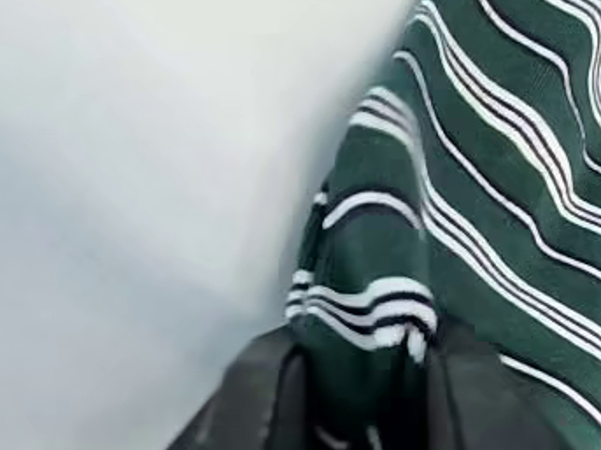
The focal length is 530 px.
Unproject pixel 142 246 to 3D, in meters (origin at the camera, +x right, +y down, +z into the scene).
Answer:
(-0.025, 0.004, 0.091)

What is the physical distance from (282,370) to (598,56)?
0.14 m

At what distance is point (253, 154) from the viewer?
0.333 feet

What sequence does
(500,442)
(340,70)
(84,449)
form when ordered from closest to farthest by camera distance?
(500,442) → (84,449) → (340,70)

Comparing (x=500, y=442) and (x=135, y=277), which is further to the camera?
(x=135, y=277)

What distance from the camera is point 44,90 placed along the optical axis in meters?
0.09

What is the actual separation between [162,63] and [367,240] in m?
0.05

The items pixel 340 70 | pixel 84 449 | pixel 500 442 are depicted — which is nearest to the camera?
pixel 500 442

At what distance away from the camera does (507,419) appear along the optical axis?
6.2 cm

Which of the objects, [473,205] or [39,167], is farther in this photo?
[473,205]

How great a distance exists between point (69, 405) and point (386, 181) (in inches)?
2.49

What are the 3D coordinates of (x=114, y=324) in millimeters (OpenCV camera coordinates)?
(-28, 16, 88)

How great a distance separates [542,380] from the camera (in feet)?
0.37

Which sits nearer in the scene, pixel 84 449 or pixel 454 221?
pixel 84 449

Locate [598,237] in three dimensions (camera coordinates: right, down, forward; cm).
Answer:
(8.1, 0.3, 13.5)

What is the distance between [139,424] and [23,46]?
59 millimetres

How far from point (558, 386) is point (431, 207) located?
52 millimetres

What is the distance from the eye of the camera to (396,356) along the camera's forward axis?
78 millimetres

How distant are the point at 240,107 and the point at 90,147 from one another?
0.03m

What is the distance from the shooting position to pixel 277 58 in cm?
10.8

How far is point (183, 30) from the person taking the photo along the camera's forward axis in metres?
0.10

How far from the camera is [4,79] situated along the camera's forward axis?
0.09 meters

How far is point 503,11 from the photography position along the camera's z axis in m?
0.14
